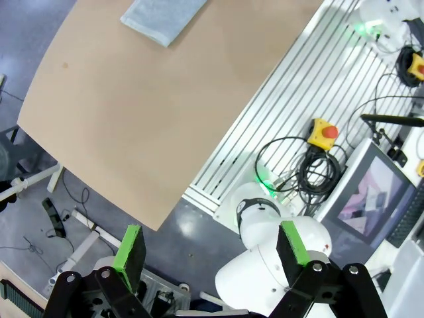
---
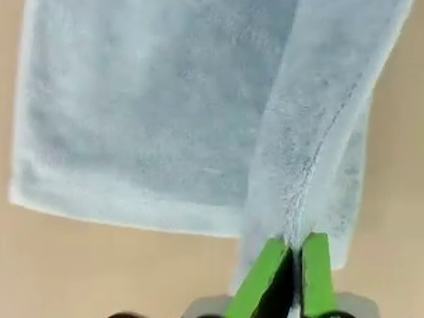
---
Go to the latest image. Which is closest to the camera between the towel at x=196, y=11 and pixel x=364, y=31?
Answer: It looks like pixel x=364, y=31 is nearer.
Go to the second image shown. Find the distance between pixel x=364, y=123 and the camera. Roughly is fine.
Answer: 27 cm.
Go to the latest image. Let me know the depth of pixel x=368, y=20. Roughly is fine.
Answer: Roughly 18 cm from the viewpoint.
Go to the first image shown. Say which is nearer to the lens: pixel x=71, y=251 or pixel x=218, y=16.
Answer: The closer one is pixel x=218, y=16.
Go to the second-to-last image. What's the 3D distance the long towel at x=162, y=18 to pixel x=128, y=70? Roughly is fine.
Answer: The distance is about 17 cm.
